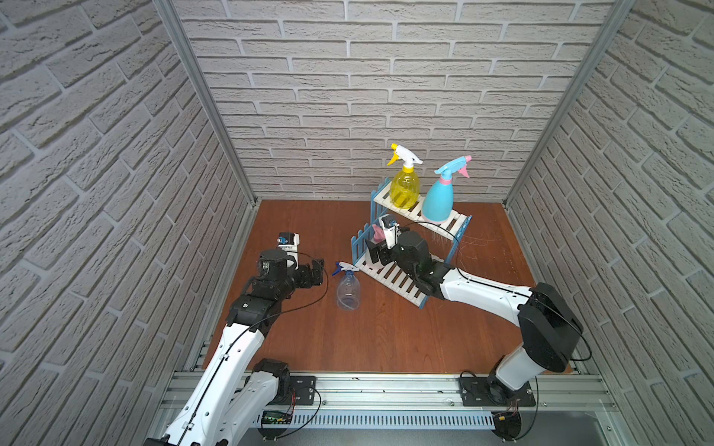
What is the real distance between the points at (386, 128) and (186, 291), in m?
0.86
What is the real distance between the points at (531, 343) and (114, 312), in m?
0.84
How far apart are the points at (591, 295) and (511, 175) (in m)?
0.55
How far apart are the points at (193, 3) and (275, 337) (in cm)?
96.9
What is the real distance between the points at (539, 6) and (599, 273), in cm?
75.6
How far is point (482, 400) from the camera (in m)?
0.74
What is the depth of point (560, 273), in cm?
93.6
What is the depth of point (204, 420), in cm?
40.0
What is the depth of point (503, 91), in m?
0.90
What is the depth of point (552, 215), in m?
0.98
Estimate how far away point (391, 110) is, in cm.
94.7
